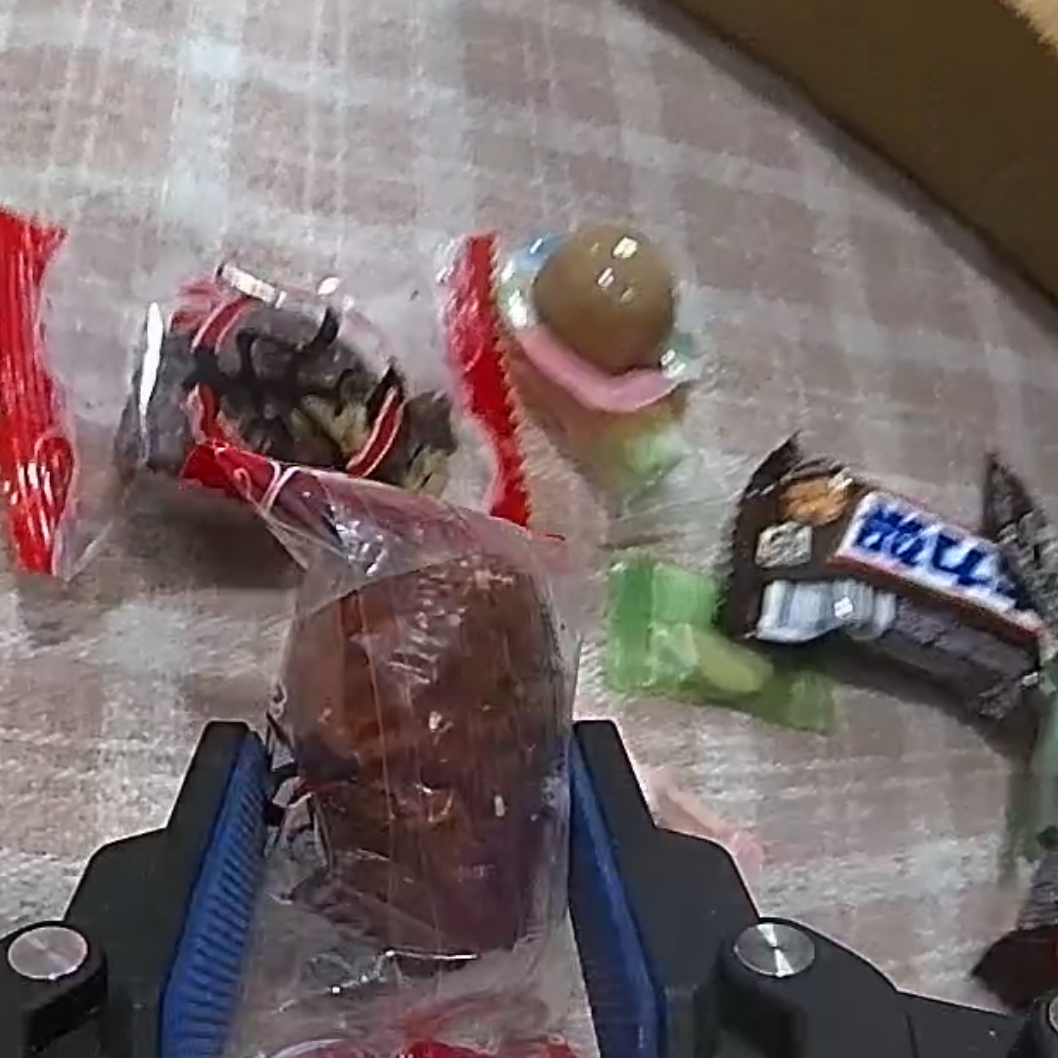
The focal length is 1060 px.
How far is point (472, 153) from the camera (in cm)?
20.6
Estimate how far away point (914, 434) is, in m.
0.215
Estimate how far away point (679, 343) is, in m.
0.204
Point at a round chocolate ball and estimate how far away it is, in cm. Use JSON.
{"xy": [606, 295], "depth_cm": 18.3}
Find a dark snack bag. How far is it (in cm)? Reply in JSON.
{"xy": [844, 566], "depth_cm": 17.6}
